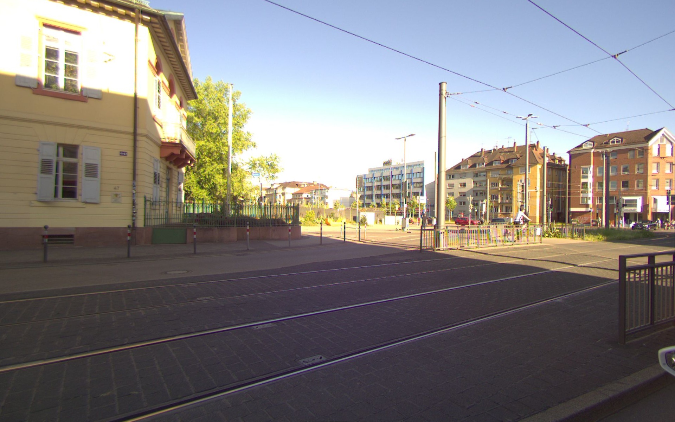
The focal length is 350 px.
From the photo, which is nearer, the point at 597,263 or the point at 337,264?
the point at 337,264

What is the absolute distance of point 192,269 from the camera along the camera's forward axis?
8.51m

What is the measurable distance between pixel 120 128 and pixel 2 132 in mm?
3429

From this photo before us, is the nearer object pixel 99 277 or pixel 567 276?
pixel 99 277

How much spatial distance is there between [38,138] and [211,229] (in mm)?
6700

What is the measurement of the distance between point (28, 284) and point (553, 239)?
21.3 m

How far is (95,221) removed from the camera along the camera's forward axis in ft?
43.1

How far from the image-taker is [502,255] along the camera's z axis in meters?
11.3

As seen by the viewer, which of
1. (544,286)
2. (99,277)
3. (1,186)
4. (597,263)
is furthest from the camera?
(1,186)

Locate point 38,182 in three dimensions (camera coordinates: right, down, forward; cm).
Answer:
(-1060, -104, 1215)

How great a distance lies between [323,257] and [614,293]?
656 centimetres

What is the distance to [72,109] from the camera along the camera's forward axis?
12.7 metres

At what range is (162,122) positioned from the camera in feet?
53.3

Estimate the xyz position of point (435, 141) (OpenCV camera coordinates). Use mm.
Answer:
(3823, -2746, 13823)

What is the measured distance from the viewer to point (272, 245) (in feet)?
47.4

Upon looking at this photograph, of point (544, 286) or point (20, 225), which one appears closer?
point (544, 286)

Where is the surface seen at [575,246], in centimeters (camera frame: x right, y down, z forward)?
(1029, 139, 1513)

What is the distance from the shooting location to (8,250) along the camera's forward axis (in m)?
10.8

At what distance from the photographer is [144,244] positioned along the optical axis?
13254 mm

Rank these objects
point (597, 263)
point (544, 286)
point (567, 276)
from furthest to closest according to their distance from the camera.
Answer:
point (597, 263)
point (567, 276)
point (544, 286)

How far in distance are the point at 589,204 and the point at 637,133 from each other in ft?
55.4

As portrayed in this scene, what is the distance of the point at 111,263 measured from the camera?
376 inches

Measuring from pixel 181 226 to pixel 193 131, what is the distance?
44.0 m
